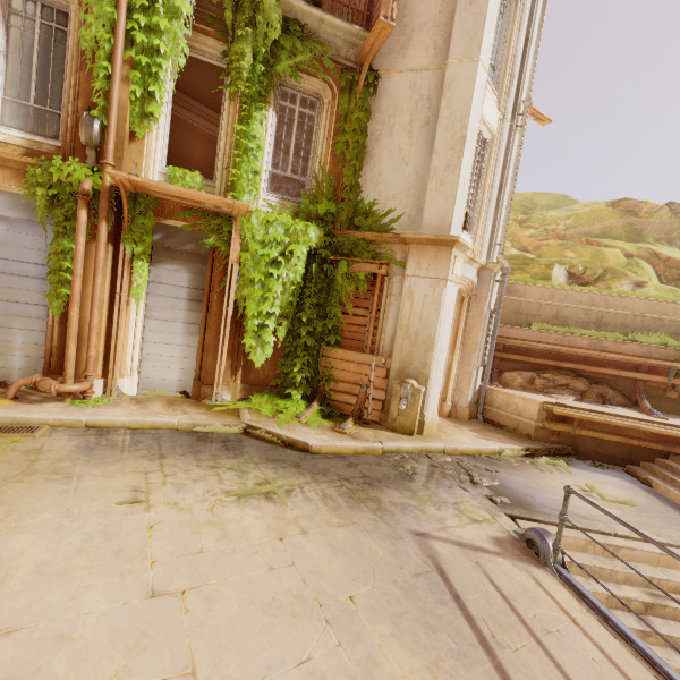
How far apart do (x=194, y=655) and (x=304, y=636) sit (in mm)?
828

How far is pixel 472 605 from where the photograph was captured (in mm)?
3459

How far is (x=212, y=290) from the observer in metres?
8.58

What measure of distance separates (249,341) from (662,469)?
975cm

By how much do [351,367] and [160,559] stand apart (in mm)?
6007

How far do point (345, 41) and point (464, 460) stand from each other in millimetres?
9907

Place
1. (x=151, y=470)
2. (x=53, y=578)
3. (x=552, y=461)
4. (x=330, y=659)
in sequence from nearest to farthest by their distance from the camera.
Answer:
(x=330, y=659), (x=53, y=578), (x=151, y=470), (x=552, y=461)

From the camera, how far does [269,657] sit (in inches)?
105

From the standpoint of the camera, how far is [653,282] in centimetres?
1601

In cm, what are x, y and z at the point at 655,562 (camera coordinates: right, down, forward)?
(456, 323, 509)

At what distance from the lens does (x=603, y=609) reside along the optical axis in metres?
3.57

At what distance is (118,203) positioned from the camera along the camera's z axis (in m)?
7.68

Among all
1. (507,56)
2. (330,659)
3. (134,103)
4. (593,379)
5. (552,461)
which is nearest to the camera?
(330,659)

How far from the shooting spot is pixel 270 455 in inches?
253

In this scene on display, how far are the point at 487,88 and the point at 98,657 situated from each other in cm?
1223

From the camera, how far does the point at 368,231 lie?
28.5 ft

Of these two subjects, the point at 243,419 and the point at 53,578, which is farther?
the point at 243,419

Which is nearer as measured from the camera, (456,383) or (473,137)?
(473,137)

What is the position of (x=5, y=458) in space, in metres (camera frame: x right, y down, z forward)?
(-4.63, 1.65, 5.05)

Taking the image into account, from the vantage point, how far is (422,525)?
4.79 meters

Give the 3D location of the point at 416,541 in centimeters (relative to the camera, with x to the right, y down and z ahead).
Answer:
(95, 250, 441)

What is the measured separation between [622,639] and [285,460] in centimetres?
473
